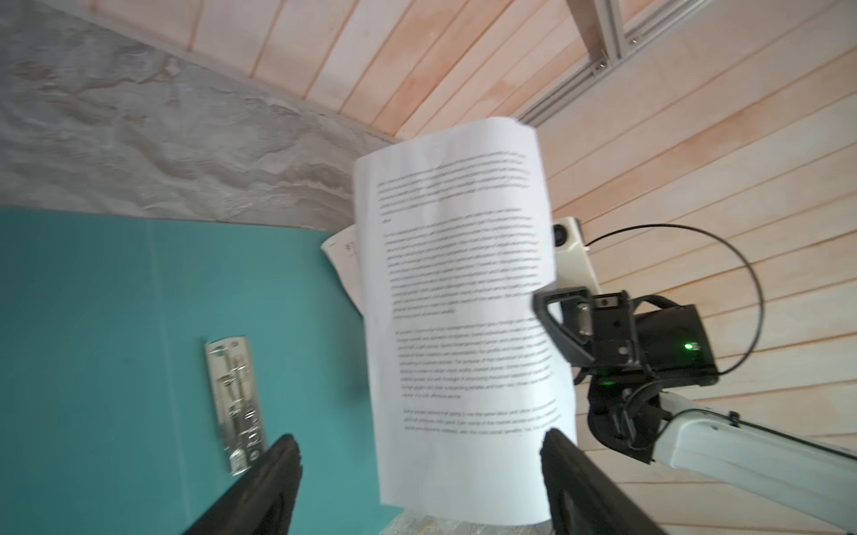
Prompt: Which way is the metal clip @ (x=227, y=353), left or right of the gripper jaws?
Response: Left.

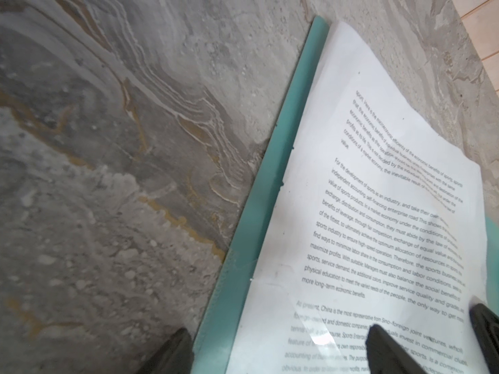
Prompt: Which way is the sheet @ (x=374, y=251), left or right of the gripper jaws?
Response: Right.

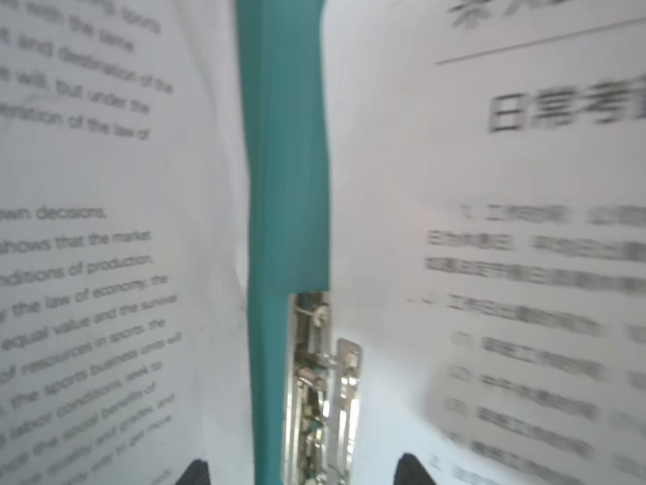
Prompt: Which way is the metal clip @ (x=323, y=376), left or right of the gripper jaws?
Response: Right.

